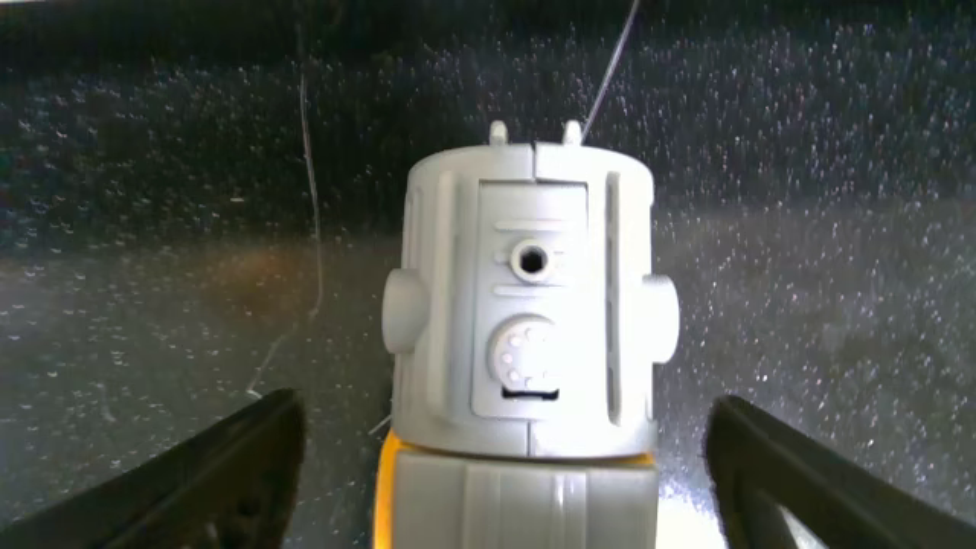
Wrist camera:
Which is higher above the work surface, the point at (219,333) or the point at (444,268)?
The point at (444,268)
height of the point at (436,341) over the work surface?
70 millimeters
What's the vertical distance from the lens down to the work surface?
151 millimeters
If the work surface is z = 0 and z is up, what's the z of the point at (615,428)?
70 millimeters
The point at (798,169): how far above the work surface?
0 millimeters
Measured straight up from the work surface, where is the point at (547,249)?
73 millimeters
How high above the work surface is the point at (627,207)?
72 millimeters
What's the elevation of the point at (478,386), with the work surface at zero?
72 millimeters
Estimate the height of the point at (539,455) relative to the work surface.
71 millimeters
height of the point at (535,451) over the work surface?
71 millimeters
